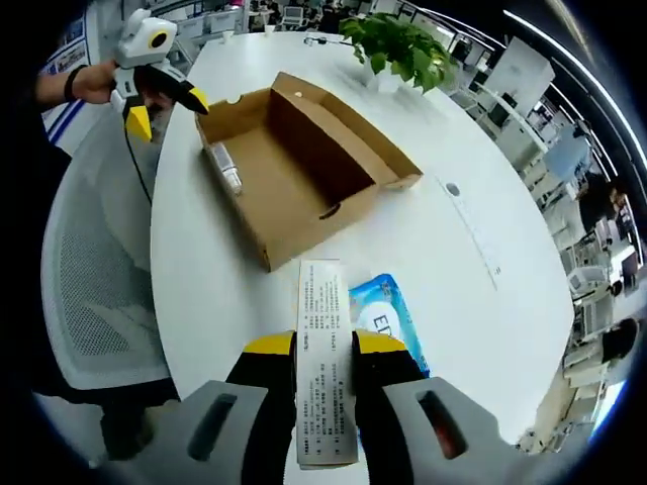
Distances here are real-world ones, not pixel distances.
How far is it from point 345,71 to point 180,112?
0.602 m

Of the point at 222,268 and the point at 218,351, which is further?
the point at 222,268

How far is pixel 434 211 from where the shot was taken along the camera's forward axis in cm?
36.7

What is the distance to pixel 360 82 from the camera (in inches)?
23.24

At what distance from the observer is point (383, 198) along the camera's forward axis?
356 mm

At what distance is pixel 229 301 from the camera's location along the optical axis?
24.1cm

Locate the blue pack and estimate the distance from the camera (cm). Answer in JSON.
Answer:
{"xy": [389, 322], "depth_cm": 22.3}

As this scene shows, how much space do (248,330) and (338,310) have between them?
0.174m

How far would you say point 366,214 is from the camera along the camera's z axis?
33.1cm

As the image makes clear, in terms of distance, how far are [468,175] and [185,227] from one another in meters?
0.640

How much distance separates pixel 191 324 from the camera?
0.710 ft

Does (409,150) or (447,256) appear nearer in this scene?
(447,256)

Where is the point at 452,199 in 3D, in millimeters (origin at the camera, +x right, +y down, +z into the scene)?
(276, -85, 395)

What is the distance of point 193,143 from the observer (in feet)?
1.130

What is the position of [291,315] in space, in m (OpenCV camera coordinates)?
(-0.040, 0.095, 0.248)

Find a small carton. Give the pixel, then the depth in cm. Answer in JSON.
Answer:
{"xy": [325, 365], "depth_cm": 8.6}

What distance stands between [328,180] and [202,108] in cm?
22.0

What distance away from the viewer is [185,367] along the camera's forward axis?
0.189 metres

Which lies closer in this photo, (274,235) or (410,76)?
(274,235)
